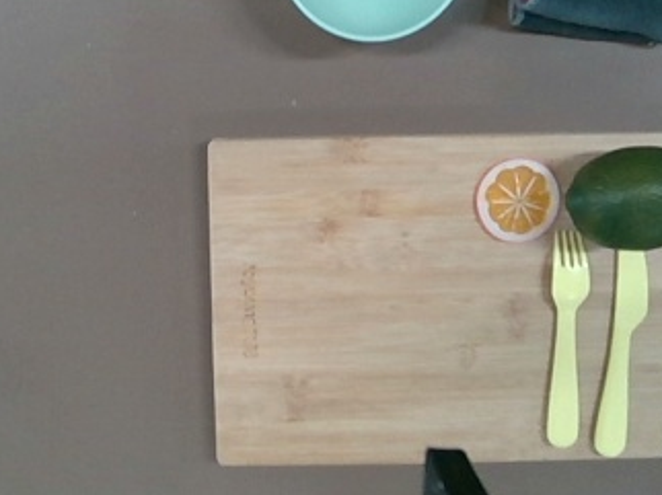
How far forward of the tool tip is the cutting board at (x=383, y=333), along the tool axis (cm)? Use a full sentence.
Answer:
For the fingertips to be even with the cutting board at (x=383, y=333), the arm must advance 38.9 centimeters.
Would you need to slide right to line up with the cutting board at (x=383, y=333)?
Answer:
Yes
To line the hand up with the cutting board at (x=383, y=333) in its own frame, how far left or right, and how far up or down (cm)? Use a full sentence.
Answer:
The in-plane displacement from the gripper axis to the cutting board at (x=383, y=333) amounts to 10.9 centimeters right and 9.6 centimeters down.
